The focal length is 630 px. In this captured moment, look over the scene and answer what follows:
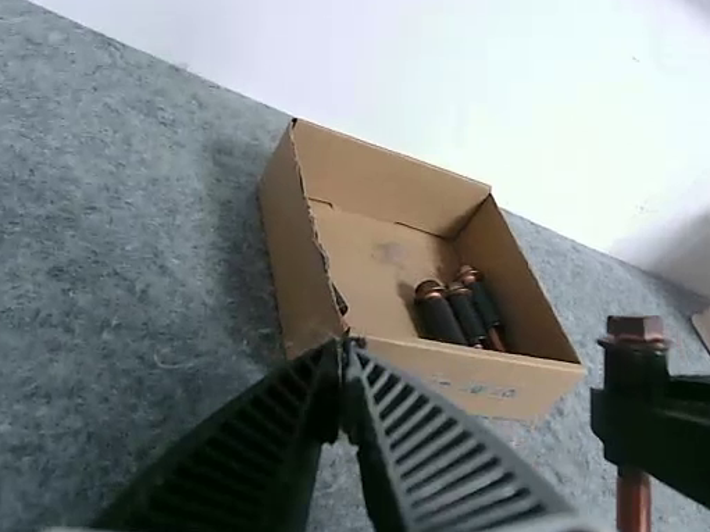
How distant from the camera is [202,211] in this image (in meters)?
0.339

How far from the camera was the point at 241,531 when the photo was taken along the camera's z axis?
0.083 m

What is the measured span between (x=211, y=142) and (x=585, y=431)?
28.9cm

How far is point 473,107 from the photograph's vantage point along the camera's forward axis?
1.554 feet

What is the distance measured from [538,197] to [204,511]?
499 mm

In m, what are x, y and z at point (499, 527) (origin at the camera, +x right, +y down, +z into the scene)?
(0.018, 0.033, 0.078)

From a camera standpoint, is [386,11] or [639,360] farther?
[386,11]

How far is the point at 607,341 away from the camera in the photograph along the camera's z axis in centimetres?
18.0

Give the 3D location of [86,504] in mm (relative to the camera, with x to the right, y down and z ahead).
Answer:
(-88, 79, 212)

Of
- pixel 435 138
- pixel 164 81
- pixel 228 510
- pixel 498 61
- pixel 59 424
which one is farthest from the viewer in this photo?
pixel 435 138

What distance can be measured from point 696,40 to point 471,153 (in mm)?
181

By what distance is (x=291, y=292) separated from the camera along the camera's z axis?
1.000ft

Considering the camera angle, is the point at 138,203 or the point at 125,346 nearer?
the point at 125,346

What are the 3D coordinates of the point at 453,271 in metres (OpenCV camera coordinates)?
(0.067, 0.004, 0.424)

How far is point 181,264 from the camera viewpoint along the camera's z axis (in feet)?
1.001

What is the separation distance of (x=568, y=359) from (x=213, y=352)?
0.626ft

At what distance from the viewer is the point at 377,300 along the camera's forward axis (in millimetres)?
359

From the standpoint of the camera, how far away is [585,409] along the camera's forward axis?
0.396 meters

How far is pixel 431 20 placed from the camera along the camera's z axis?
1.389 feet

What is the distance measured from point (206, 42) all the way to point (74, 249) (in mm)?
199

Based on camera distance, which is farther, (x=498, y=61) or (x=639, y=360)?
(x=498, y=61)

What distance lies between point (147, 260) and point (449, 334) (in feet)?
0.534

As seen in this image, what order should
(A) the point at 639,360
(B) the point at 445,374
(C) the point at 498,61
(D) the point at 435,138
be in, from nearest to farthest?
(A) the point at 639,360 → (B) the point at 445,374 → (C) the point at 498,61 → (D) the point at 435,138
